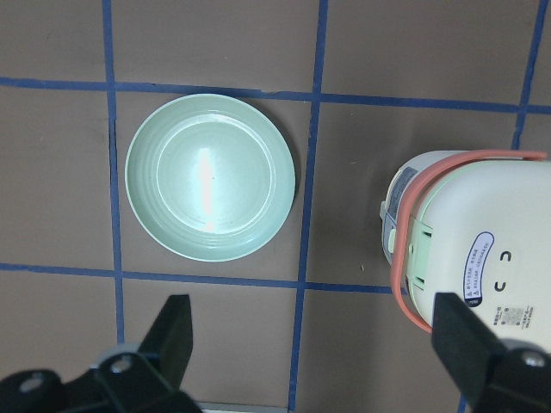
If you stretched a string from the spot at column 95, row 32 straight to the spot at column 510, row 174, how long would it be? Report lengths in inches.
Roughly 18.2 inches
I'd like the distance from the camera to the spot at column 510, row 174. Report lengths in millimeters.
Roughly 309 millimeters
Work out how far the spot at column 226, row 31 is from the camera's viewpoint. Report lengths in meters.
Roughly 0.463 meters
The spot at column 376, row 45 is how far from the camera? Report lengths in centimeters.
Roughly 46.2 centimeters
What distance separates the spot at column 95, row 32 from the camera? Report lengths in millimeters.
Roughly 466 millimeters
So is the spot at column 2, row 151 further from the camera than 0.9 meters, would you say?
No
